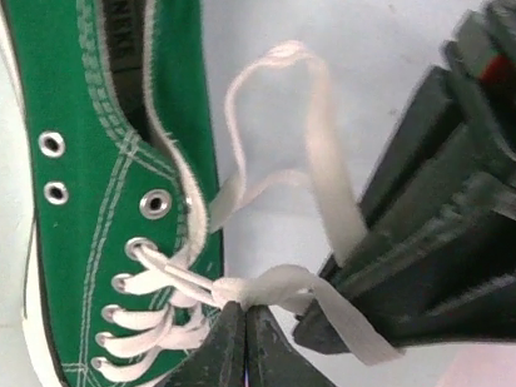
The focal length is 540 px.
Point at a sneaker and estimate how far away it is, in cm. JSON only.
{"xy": [92, 4], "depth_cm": 14.3}
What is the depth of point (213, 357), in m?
0.100
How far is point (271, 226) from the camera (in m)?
0.293
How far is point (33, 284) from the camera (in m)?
0.219
